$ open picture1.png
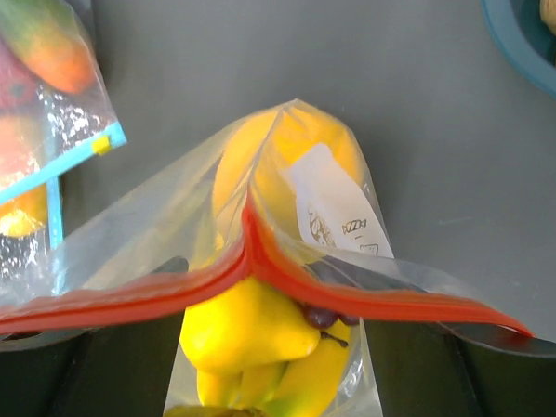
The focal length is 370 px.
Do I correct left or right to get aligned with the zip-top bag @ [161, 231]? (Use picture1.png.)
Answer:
Left
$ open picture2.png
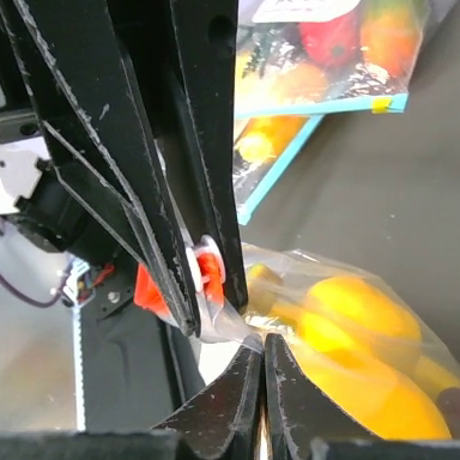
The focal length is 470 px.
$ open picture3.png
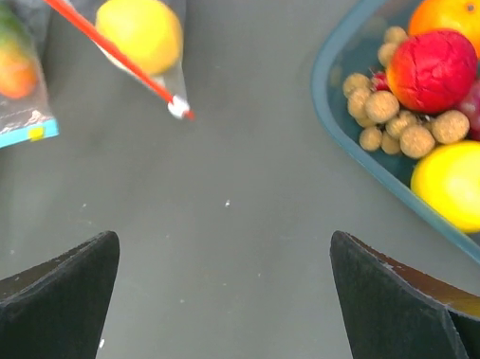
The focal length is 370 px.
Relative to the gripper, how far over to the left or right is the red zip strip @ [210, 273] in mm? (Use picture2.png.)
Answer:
Left by 15 millimeters
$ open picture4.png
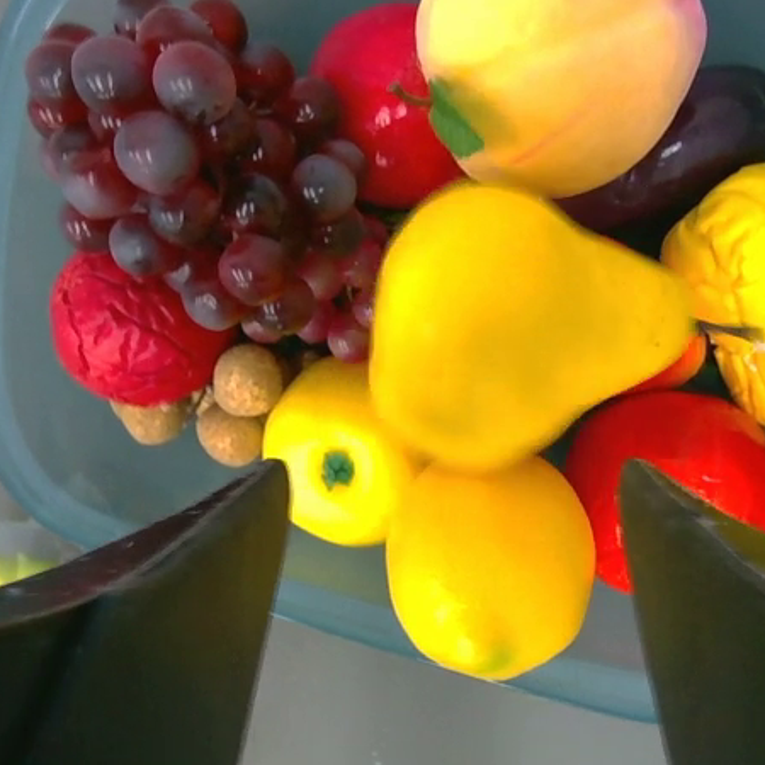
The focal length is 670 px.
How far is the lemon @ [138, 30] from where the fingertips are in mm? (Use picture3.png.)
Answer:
Approximately 249 millimeters
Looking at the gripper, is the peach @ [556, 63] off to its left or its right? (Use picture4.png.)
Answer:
Right
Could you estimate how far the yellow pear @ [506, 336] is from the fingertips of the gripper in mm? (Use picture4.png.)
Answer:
Approximately 39 millimeters
